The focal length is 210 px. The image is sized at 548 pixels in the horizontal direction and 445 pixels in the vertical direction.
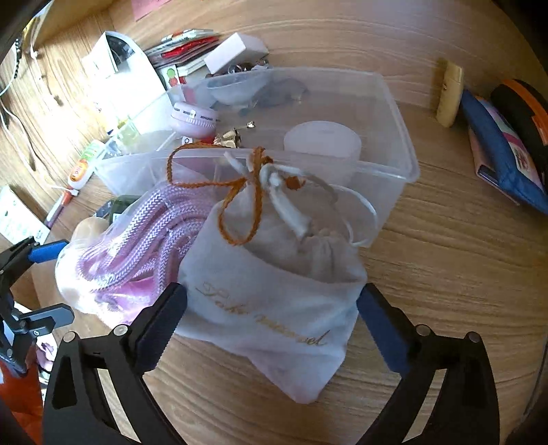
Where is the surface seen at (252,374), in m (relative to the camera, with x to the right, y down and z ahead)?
(-0.011, 0.086, 0.103)

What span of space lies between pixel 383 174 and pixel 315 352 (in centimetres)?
9.0

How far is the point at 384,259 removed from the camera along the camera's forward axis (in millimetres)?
128

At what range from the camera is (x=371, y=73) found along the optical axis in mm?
148

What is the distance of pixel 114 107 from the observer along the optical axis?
259 mm

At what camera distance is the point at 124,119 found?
0.29 m

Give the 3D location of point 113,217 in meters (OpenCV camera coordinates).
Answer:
(-0.123, -0.008, 0.132)

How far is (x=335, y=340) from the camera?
9.2 cm

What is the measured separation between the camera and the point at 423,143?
185 mm

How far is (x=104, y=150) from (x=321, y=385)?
26.3cm

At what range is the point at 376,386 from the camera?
0.09 m

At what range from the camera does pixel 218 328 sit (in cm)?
9.9

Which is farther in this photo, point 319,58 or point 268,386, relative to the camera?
point 319,58

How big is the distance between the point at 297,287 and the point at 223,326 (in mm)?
44

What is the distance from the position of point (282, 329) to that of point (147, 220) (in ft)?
0.30

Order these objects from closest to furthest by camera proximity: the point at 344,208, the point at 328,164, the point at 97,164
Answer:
the point at 328,164
the point at 344,208
the point at 97,164

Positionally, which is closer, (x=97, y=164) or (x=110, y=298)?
(x=110, y=298)
